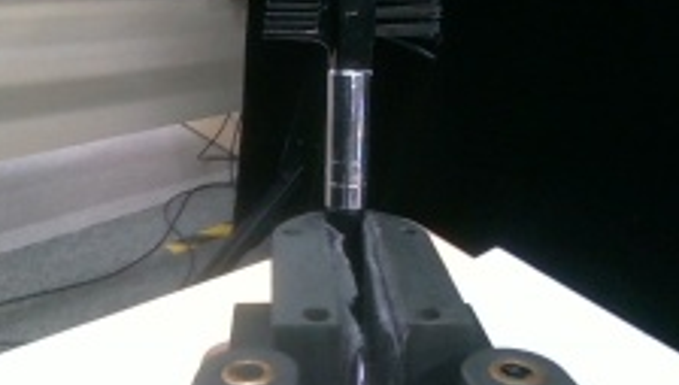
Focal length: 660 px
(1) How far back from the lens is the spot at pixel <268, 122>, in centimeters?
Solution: 140.1 cm
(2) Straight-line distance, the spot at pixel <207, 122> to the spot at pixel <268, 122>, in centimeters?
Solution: 78.1 cm
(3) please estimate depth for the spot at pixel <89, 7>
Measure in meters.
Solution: 1.383 m
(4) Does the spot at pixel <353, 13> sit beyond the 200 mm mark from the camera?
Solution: no
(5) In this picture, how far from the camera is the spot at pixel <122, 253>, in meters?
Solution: 1.606 m
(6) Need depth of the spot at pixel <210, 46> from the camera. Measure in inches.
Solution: 66.1 in
